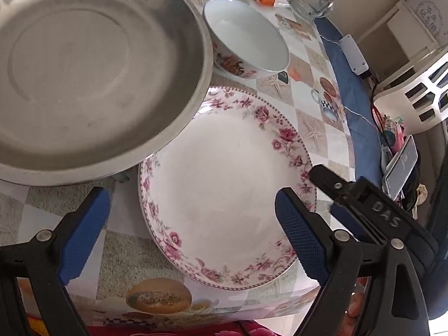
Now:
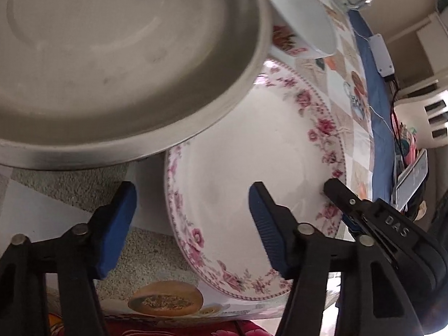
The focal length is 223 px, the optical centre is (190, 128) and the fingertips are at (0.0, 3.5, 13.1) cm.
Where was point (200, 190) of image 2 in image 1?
[174, 199]
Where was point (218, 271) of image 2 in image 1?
[196, 266]
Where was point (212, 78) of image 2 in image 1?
[166, 112]
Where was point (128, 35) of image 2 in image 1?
[103, 86]
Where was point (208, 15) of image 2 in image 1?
[164, 60]
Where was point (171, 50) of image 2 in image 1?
[137, 94]
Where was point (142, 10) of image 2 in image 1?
[111, 64]
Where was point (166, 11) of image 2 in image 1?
[131, 62]
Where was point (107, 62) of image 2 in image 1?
[90, 110]
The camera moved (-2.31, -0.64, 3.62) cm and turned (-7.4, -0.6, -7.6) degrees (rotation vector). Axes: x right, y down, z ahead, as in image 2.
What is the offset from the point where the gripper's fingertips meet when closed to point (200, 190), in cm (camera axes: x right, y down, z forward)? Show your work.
In image 1: (174, 199)
Lens distortion: too large to triangulate
Estimated depth ~ 13.7 cm
Right of the camera = (x - centre x) * depth / focal length = (200 - 190) * 13.7 / 223 = 0.6 cm
Down from the camera = (y - centre y) * depth / focal length = (190 - 128) * 13.7 / 223 = 3.8 cm
Offset = (right, down, depth) - fingertips = (0.6, 3.8, 13.7) - (0.0, 3.5, 13.1) = (0.6, 0.3, 0.6) cm
Is that point where the fingertips would close? maybe
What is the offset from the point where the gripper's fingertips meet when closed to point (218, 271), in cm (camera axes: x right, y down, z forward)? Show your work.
In image 1: (196, 266)
Lens distortion: large, but it mostly cancels out here
Corrected for the turn = (196, 266) rotated by (7.4, 0.6, 7.6) degrees = (183, 229)
Disparity in y = 229 - 271 = -42 px
Pixels from centre = 229 - 128 = 101 px
Depth = (focal length * move down - pixels from centre * move ahead) / disparity = (223 * (-0.64) - 101 * 3.62) / (-42) = (-142.72 - 365.62) / (-42) = -508.34 / (-42) = 12.1 cm
Right of the camera ~ 1.8 cm
Down from the camera ~ 9.2 cm
Offset = (right, down, depth) - fingertips = (1.8, 9.2, 12.1) - (0.0, 3.5, 13.1) = (1.8, 5.7, -1.0) cm
Is that point where the fingertips would close? no
